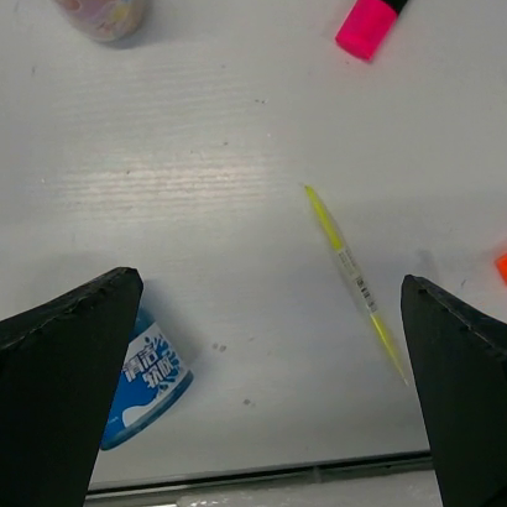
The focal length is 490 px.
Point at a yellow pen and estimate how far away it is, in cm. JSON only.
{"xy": [354, 276], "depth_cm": 31.5}
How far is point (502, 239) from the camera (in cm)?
31.7
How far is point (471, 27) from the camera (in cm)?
31.1
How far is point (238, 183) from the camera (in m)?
0.311
